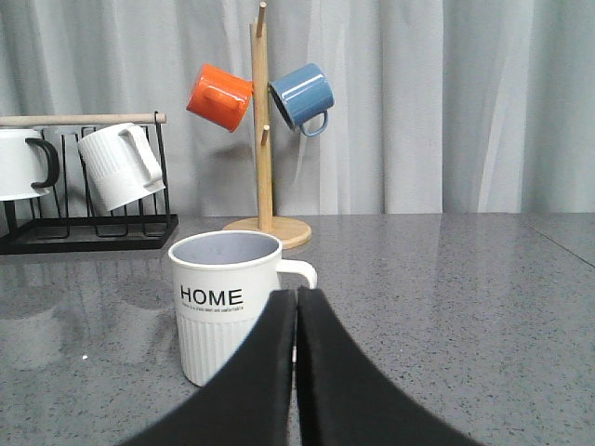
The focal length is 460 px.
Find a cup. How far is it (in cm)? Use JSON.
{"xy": [123, 167], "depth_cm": 59.0}
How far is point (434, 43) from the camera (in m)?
0.668
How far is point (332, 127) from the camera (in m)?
0.716
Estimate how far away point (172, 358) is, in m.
0.365
